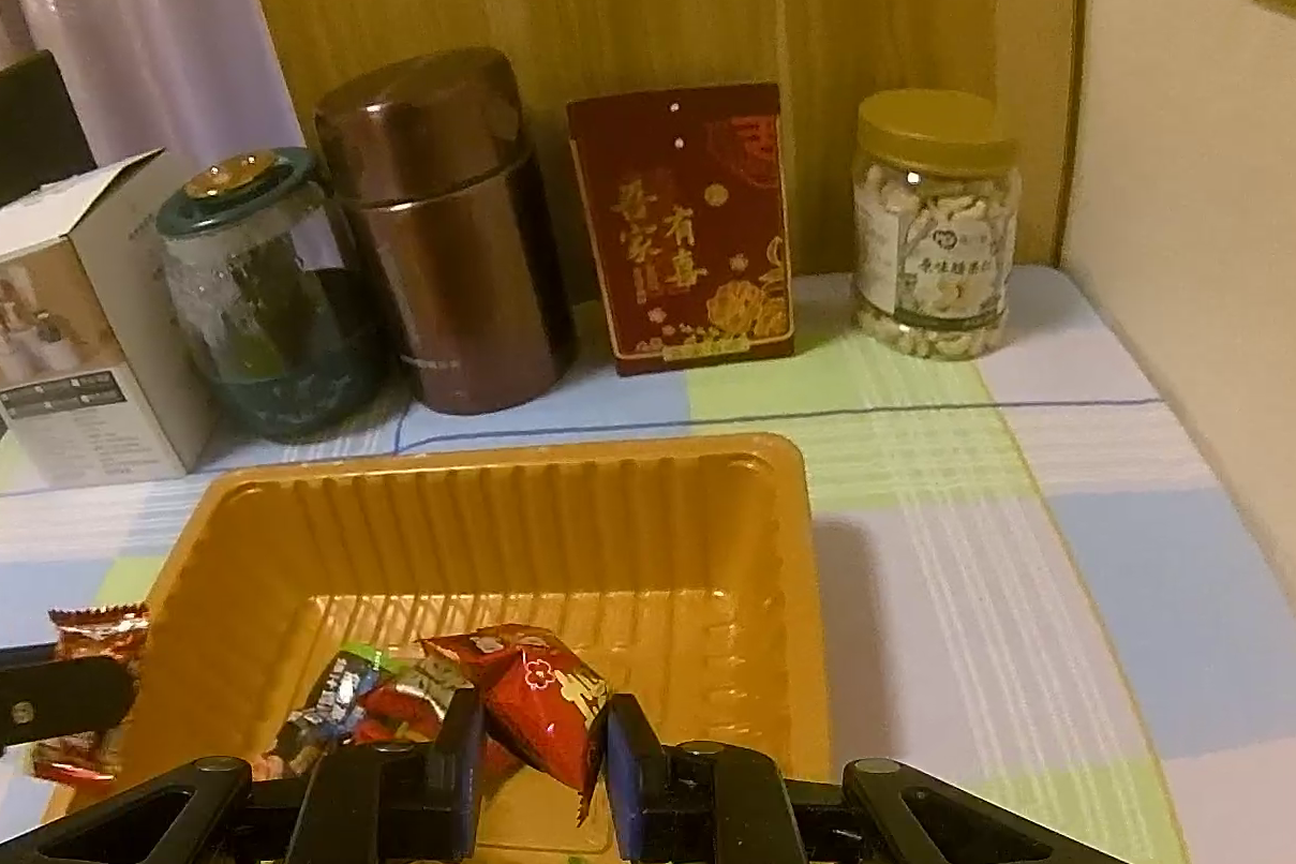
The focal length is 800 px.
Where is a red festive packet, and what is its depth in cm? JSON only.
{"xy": [680, 167], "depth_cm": 36.7}
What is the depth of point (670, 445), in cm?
31.6
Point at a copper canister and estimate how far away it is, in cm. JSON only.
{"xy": [423, 143], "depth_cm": 36.1}
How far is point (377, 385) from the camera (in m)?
0.49
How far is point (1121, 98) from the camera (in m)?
0.34
